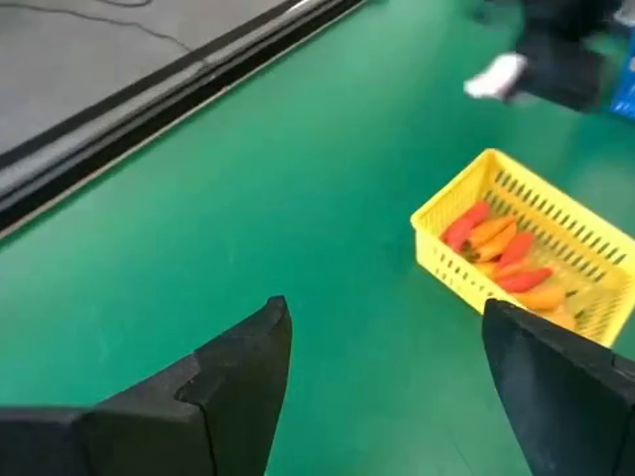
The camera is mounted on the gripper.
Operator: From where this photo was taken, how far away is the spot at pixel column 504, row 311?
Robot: It's 93 millimetres away.
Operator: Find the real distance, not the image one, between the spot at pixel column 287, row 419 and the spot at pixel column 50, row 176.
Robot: About 290 millimetres.
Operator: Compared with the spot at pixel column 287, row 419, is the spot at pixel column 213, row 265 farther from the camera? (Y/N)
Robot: Y
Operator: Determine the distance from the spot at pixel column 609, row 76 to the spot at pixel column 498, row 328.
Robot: Close to 580 millimetres.
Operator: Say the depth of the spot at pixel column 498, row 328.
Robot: Looks like 94 millimetres.
